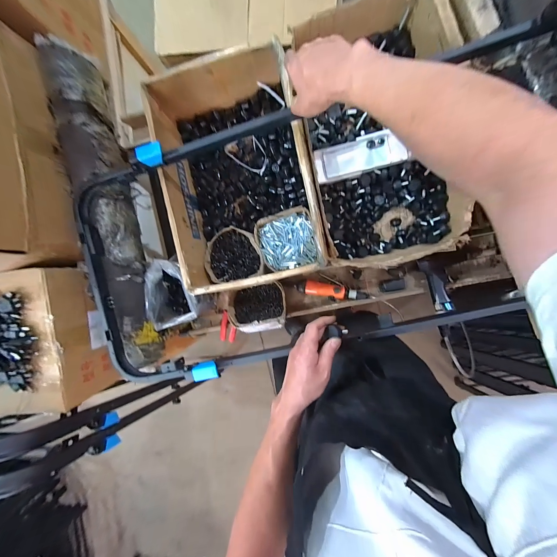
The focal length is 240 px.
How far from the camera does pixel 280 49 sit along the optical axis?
0.520 metres

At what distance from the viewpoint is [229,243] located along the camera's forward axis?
0.673 m

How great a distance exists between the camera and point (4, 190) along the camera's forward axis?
0.486 metres

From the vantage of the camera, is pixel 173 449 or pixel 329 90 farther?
pixel 173 449

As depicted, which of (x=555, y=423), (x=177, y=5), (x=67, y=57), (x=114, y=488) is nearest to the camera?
(x=555, y=423)

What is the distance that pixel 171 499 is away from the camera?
1594 mm

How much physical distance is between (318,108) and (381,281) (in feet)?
1.661

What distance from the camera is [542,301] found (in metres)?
0.175

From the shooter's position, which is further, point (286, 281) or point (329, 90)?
point (286, 281)

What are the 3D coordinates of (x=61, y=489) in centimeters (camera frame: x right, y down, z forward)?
(-152.4, 147.9, 168.5)

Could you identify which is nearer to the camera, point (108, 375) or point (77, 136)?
point (77, 136)

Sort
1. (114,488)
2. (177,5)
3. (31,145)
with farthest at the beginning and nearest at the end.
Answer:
(114,488)
(177,5)
(31,145)

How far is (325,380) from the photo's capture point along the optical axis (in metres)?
0.405

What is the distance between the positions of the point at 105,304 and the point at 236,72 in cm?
63.5

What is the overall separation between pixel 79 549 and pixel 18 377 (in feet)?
7.374

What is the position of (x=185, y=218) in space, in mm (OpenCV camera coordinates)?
(-244, -157, 628)

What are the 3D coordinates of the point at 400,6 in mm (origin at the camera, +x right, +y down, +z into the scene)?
(275, -615, 542)

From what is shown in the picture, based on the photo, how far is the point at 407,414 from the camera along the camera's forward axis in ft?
0.997

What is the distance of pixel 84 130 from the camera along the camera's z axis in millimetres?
578

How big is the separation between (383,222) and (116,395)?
2.964 ft

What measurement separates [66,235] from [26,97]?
30.2 centimetres

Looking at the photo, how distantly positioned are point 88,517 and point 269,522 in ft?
7.390

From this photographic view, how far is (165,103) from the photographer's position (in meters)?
0.612
